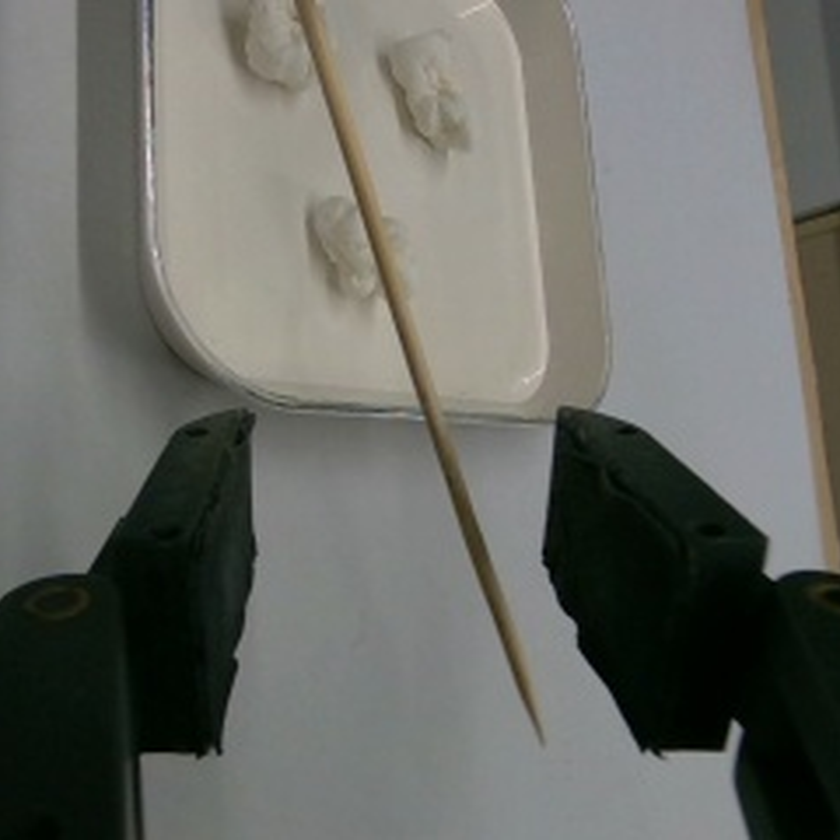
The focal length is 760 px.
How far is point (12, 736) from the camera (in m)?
0.052
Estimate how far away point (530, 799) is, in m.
0.203
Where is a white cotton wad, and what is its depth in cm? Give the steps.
Position in the image: (281, 61)
Edges: (246, 45), (306, 45)
Span in the image = 306 − 246 = 60 px
Real span ≈ 1.3 cm
Depth = focal length × real span ÷ span in the image = 760 × 1.3 ÷ 60 = 16.5 cm
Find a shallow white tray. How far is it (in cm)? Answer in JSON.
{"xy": [260, 323], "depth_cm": 16.4}
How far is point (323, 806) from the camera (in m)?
0.159
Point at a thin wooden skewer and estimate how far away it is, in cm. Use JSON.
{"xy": [379, 229], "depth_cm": 17.1}
